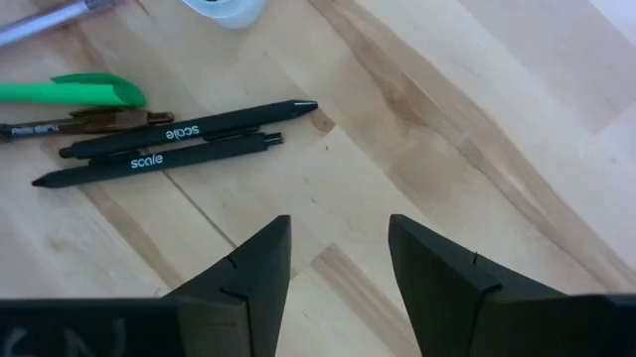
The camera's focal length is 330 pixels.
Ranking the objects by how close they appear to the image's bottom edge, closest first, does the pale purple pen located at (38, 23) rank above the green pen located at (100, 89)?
No

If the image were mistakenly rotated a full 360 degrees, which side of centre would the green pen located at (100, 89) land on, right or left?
Left

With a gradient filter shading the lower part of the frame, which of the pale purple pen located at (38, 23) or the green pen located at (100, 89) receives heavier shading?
The green pen

